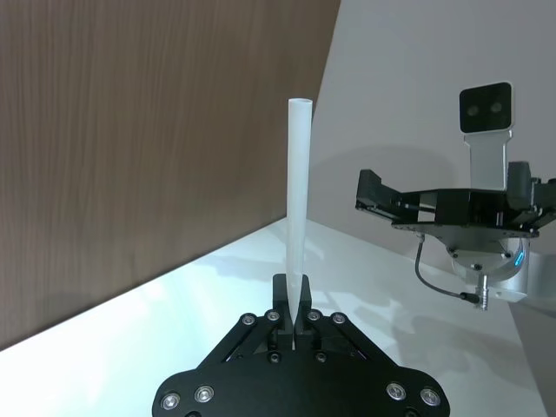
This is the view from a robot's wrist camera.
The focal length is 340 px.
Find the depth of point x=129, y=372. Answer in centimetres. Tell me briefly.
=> The distance from the camera to point x=129, y=372 is 32.8 centimetres.
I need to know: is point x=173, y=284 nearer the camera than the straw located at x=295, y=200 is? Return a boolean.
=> False
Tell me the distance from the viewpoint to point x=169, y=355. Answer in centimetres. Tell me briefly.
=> The estimated depth of point x=169, y=355 from the camera is 35.8 centimetres.
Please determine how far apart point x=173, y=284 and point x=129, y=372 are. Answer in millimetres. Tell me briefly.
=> The distance of point x=173, y=284 from point x=129, y=372 is about 157 millimetres.
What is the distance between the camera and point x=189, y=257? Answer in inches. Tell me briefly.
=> Point x=189, y=257 is at a depth of 21.7 inches.
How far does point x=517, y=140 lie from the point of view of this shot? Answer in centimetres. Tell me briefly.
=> In this image, the depth of point x=517, y=140 is roughly 62.8 centimetres.
